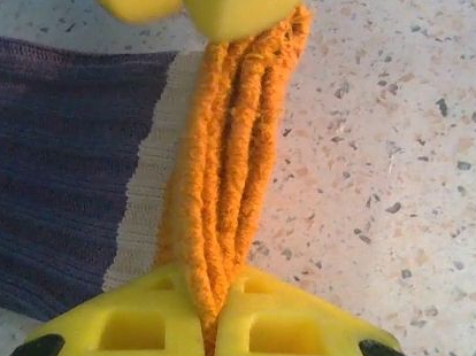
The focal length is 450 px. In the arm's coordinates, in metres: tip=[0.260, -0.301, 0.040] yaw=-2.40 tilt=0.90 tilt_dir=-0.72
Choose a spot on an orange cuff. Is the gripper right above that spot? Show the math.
Orange cuff: pixel (229, 162)
Where the gripper would land: (209, 291)
Gap right in the picture ≈ 0.006 m
Gap up in the picture ≈ 0.020 m
Picture right, in the arm's axes = (cos(yaw), sin(yaw)) = (cos(-2.40), sin(-2.40)) = (-0.737, -0.675)
Picture up, in the arm's axes = (-sin(yaw), cos(yaw)) = (0.675, -0.737)
Move = gap right · picture right + gap up · picture up = 0.006 · (-0.737, -0.675) + 0.020 · (0.675, -0.737) = (0.009, -0.019) m
New position = tip + move = (0.260, -0.301) + (0.009, -0.019) = (0.269, -0.320) m
Distance to move = √(0.009² + (-0.019)²) = 0.021 m
Lined up (within 0.02 m)? 0.021 ≥ 0.02, so no
